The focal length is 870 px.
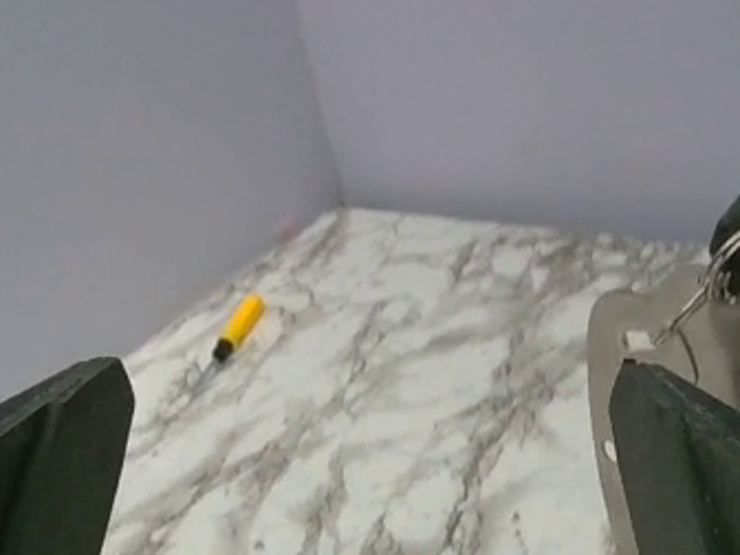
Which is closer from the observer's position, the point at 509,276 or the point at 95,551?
the point at 95,551

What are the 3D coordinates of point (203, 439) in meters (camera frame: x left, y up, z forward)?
(0.130, -0.127, 0.683)

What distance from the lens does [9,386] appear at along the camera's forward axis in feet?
2.446

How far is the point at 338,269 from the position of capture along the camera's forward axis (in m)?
0.889

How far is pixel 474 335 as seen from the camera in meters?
0.730

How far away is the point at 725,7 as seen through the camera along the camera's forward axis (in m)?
0.698

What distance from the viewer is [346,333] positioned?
2.551 feet

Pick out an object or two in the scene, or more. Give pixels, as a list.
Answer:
- keyring (730,252)

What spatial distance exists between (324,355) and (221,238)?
0.751ft

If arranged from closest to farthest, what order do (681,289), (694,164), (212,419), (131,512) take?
(681,289), (131,512), (212,419), (694,164)

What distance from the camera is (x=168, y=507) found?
61.9cm

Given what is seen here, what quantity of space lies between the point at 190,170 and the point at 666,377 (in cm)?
77.9

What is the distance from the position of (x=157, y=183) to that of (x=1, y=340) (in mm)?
206

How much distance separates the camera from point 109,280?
2.658 feet

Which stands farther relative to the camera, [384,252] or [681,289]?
[384,252]

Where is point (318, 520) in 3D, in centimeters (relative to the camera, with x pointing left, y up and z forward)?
(3.4, -16.1, 57.5)

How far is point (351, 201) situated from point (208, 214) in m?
0.223

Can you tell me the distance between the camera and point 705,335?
207 millimetres
